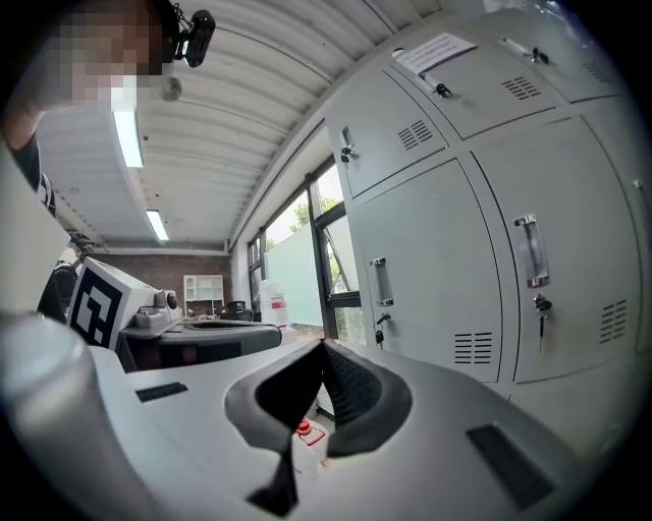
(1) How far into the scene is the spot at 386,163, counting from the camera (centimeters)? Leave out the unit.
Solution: 31.8
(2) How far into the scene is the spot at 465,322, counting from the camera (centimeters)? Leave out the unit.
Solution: 20.3
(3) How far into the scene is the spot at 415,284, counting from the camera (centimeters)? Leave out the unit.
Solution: 27.8
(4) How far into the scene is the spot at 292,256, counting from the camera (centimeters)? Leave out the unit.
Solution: 204.1
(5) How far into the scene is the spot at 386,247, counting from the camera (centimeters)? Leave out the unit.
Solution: 32.6
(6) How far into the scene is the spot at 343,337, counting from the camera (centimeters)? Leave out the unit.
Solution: 148.3
